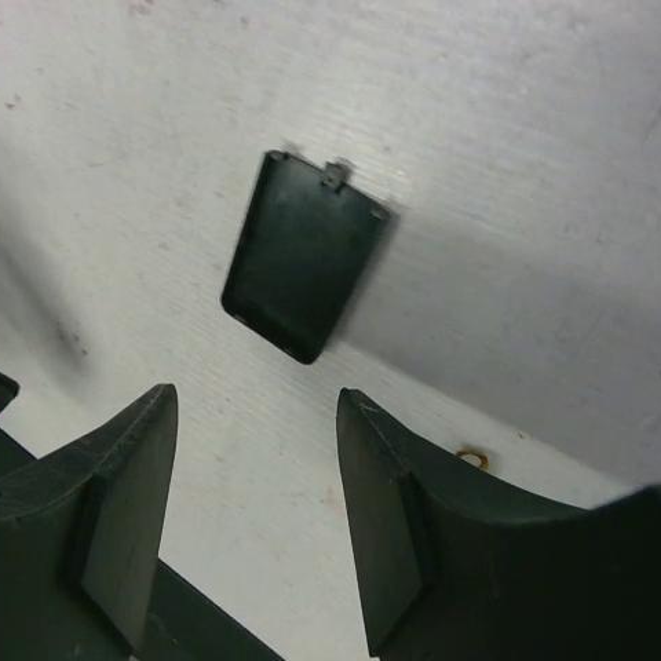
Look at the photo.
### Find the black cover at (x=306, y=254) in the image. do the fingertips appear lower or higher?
lower

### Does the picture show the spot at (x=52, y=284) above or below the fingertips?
above

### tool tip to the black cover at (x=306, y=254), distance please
approximately 4.4 cm

